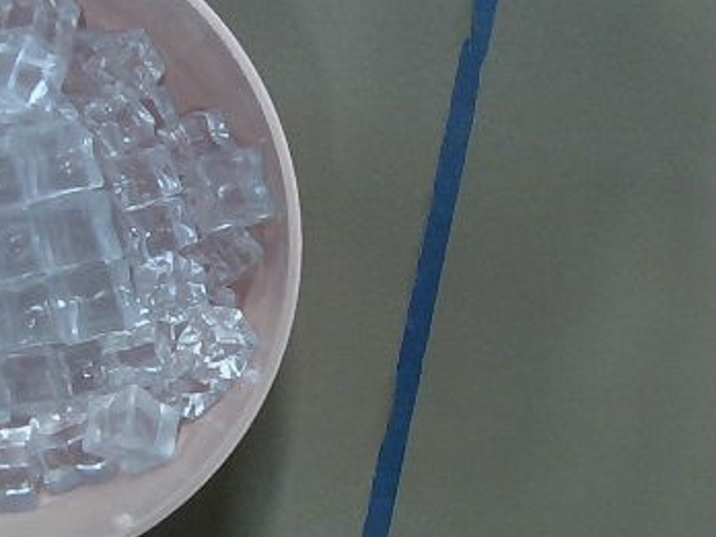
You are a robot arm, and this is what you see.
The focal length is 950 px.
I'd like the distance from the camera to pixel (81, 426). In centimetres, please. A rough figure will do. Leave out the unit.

32

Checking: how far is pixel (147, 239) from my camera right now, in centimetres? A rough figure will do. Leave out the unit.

32

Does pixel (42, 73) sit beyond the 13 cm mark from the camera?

yes

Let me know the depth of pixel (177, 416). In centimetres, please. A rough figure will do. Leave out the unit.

32

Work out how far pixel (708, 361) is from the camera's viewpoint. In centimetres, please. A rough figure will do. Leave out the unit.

37

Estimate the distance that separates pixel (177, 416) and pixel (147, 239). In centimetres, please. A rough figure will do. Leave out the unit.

6

